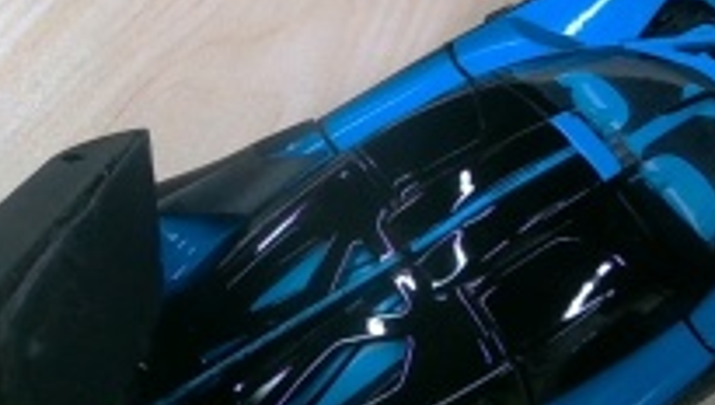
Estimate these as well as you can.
(1) camera to the toy car at (469, 235) distance pls
Reply in plain English.
Solution: The toy car at (469, 235) sits 9.3 cm from the camera.
(2) camera to the point at (190, 277) distance pls
Reply in plain English.
Solution: The point at (190, 277) sits 9.3 cm from the camera.
(3) camera to the point at (305, 5) distance pls
Reply in plain English.
Solution: The point at (305, 5) sits 16.0 cm from the camera.
